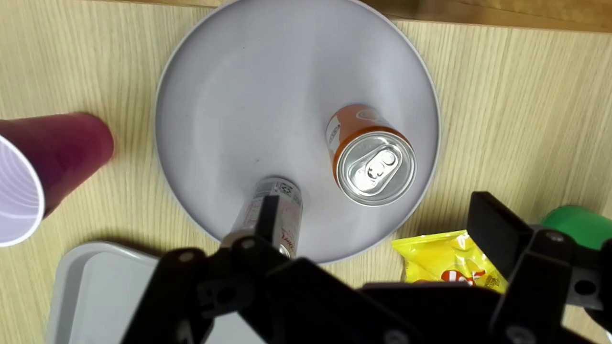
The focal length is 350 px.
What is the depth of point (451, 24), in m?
0.297
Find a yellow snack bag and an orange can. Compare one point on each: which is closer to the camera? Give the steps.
Yellow snack bag: at (445, 257), depth ≈ 32.6 cm
Orange can: at (370, 148), depth ≈ 23.3 cm
Depths: 23.3 < 32.6
Closer to the camera: orange can
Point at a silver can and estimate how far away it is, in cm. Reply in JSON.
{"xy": [275, 185], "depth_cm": 32.5}
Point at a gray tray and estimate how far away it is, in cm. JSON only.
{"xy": [105, 270], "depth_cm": 38.4}
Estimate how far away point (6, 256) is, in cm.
38.8
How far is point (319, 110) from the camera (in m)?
0.322
